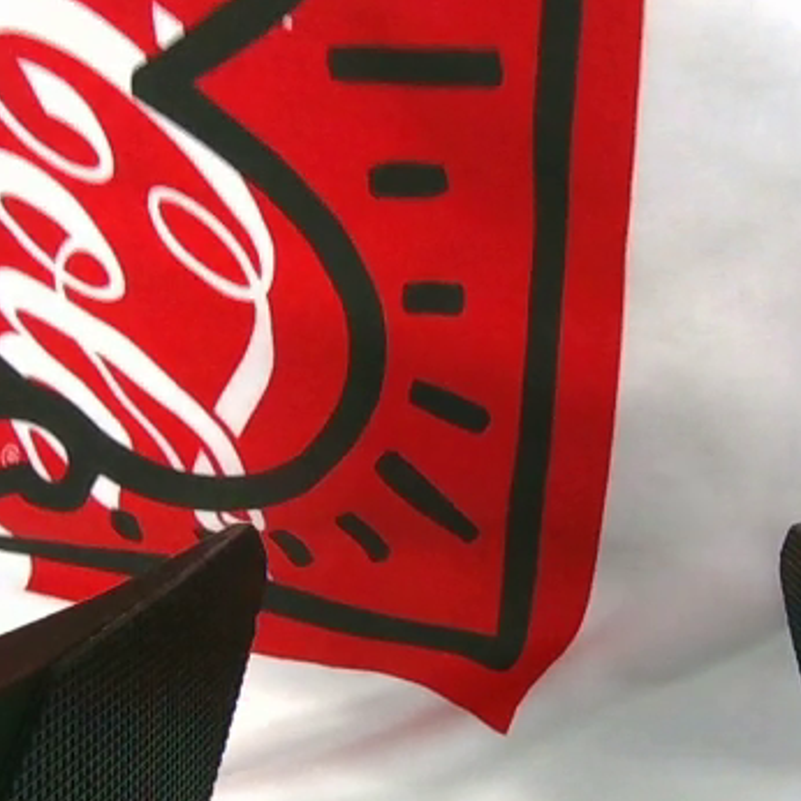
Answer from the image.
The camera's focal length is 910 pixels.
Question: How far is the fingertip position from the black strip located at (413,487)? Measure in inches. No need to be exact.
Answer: Around 2 in.

